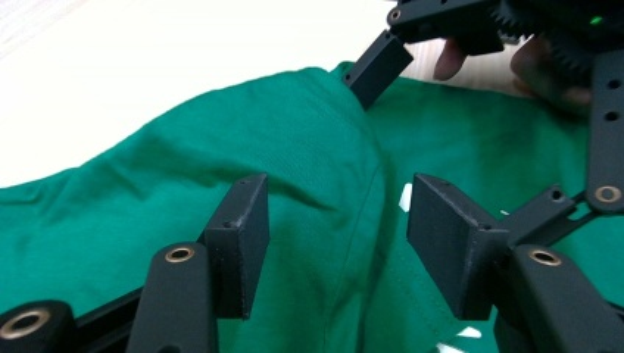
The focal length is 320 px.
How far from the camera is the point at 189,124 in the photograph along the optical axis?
11.9cm

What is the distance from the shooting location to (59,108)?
0.190 m

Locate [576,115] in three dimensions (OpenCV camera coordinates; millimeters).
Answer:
(138, -32, 165)

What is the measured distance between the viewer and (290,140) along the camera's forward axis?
0.399ft

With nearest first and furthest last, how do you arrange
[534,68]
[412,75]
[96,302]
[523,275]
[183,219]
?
[523,275] < [96,302] < [183,219] < [534,68] < [412,75]

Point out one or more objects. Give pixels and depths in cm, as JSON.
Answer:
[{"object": "shirt", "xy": [295, 147], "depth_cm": 12.0}]

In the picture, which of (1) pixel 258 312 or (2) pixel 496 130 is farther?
(2) pixel 496 130

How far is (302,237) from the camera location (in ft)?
0.362

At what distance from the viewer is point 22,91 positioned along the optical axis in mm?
200

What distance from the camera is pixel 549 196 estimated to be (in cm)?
9.9

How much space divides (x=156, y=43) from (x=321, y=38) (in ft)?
0.385

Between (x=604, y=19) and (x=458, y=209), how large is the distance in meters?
0.083

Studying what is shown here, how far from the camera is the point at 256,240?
0.259ft

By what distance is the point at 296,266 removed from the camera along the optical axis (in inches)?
4.21

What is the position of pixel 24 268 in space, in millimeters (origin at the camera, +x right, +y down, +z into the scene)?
(-102, 32, 112)

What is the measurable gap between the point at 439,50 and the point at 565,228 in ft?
0.485

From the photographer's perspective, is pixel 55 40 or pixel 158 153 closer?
pixel 158 153

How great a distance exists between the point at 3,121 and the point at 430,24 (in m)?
0.239
